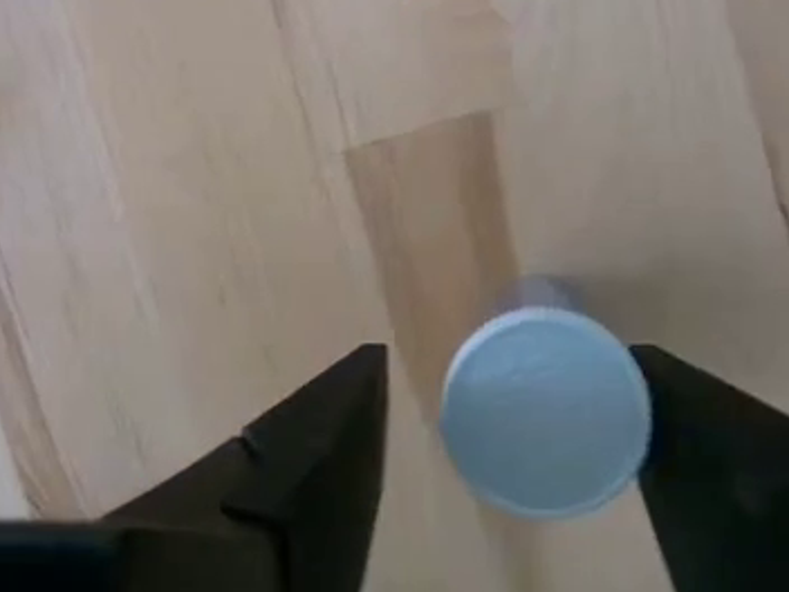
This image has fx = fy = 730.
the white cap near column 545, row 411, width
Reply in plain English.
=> Width-wise, the white cap near column 545, row 411 comes in at 2.7 cm.
